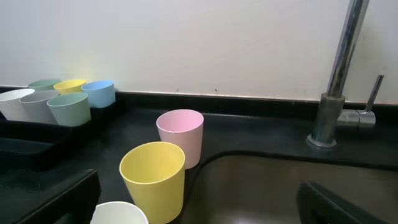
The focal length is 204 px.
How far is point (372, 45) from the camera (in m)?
0.41
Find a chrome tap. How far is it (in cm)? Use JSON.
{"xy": [340, 74], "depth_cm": 34.8}
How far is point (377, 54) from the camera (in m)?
0.42
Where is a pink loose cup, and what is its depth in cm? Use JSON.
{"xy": [180, 137], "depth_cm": 30.0}
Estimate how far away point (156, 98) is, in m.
0.54
